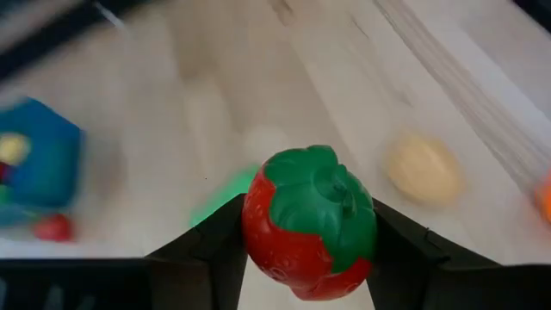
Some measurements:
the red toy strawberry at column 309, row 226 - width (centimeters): 4
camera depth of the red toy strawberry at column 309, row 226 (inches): 3
